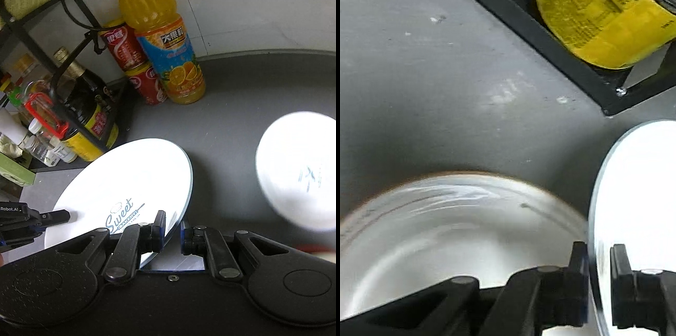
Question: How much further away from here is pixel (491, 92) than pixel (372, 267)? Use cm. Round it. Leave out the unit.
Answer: 6

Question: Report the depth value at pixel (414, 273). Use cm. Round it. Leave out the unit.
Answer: 20

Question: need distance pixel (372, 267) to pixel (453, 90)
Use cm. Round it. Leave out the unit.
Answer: 11

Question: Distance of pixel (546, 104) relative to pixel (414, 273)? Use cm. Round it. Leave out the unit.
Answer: 14

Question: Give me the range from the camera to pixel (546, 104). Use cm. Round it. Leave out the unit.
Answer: 26

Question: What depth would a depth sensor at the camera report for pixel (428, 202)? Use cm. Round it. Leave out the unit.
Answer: 19

